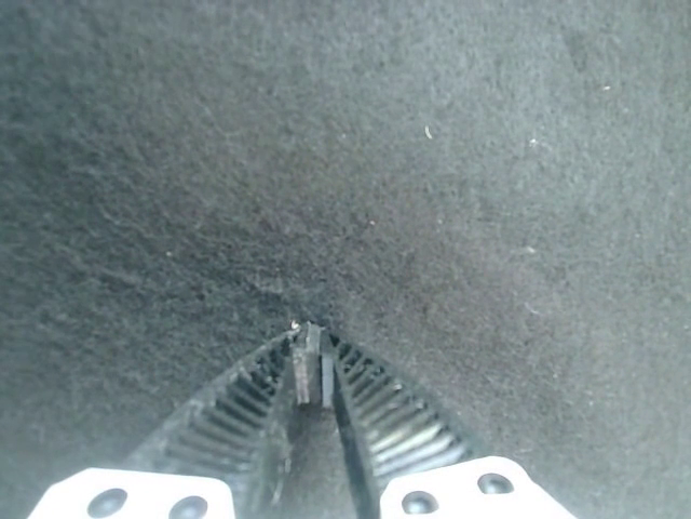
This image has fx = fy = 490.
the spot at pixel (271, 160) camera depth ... 13.1cm.
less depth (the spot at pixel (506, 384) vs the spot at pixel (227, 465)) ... The spot at pixel (227, 465).
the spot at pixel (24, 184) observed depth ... 12.2cm.
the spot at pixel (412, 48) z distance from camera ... 13.4cm.
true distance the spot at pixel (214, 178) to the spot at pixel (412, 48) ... 6.4cm.
